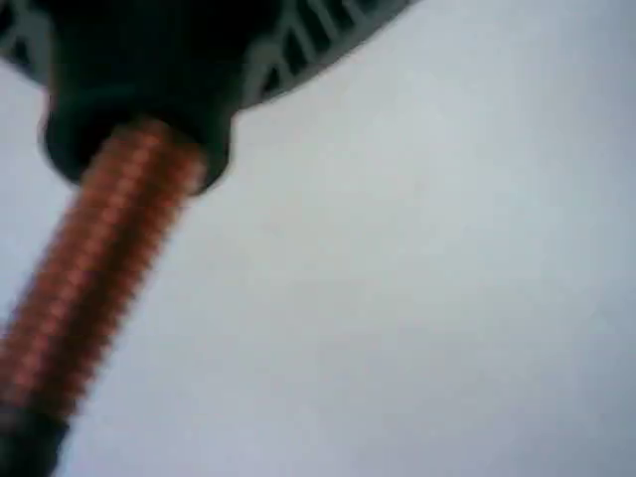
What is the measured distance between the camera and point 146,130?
5.6cm

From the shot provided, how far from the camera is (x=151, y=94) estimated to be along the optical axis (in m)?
0.06

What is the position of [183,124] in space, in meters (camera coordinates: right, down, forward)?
(-0.016, -0.014, 0.057)

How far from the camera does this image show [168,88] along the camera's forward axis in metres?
0.06

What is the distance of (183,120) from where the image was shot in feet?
0.19

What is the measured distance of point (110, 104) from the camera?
5.5 centimetres

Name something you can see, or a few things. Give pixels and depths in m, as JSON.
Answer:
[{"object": "dark sleeve", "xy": [124, 113], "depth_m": 0.056}]

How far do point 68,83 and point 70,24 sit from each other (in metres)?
0.01

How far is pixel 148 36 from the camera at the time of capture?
59 millimetres

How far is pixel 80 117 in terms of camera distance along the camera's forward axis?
0.06 m

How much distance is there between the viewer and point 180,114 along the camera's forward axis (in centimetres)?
5.6

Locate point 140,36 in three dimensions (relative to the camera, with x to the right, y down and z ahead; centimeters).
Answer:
(-2.2, -2.5, 5.9)
